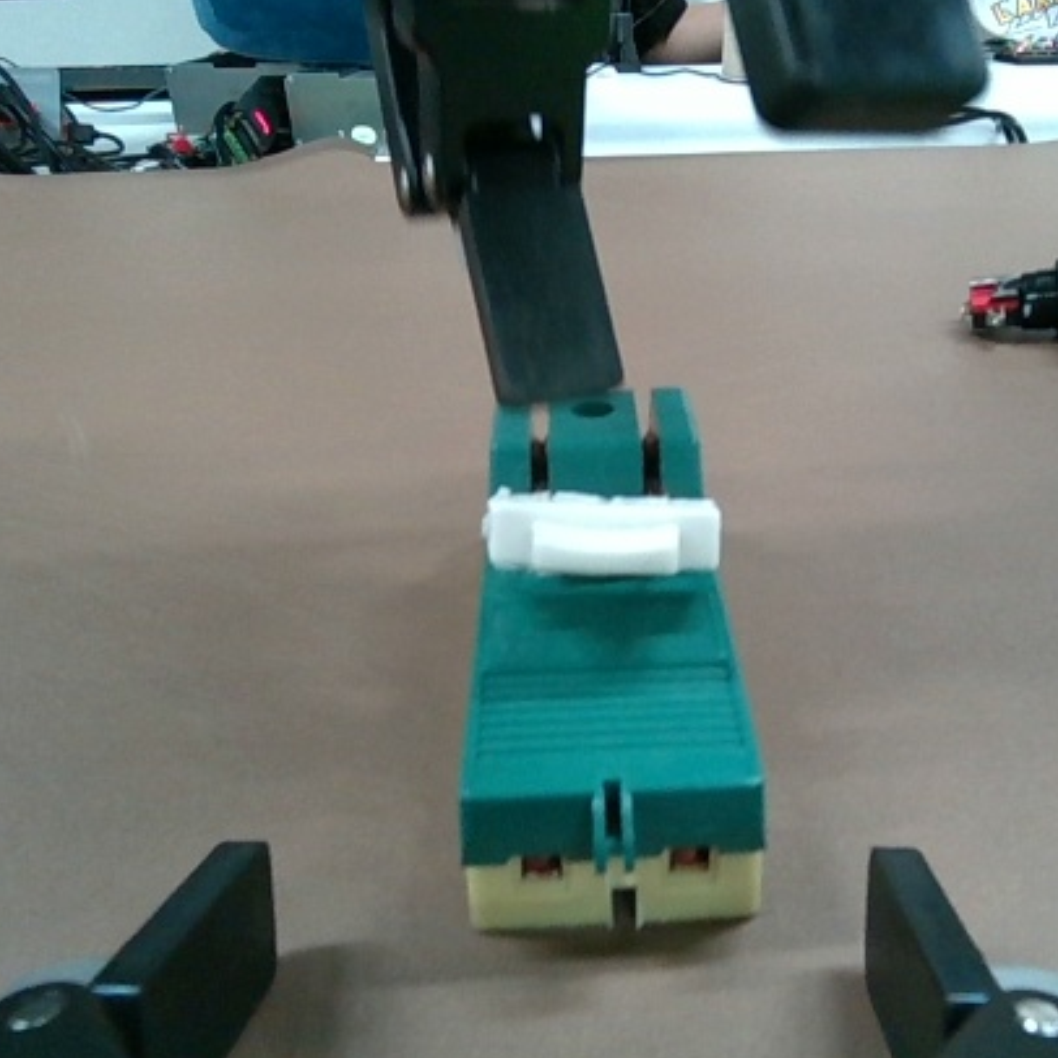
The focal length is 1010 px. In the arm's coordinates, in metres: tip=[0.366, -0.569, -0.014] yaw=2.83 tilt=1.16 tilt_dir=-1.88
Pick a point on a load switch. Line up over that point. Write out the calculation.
Load switch: at (613, 671)
Where the gripper would land: (570, 903)
Error right in the picture ≈ 0.007 m
Error up in the picture ≈ 0.016 m
Picture right, in the arm's axes = (cos(yaw), sin(yaw)) = (cos(2.83), sin(2.83)) = (-0.952, 0.307)
Picture up, in the arm's axes = (-sin(yaw), cos(yaw)) = (-0.307, -0.952)
Move = error right * picture right + error up * picture up = 0.007 * (-0.952, 0.307) + 0.016 * (-0.307, -0.952) = (-0.012, -0.013) m
Goal = tip + move = (0.366, -0.569) + (-0.012, -0.013) = (0.354, -0.582) m
Distance to move = sqrt((-0.012)^2 + (-0.013)^2) = 0.018 m
Lined up before the move (within 0.02 m)? 0.018 < 0.02, so yes
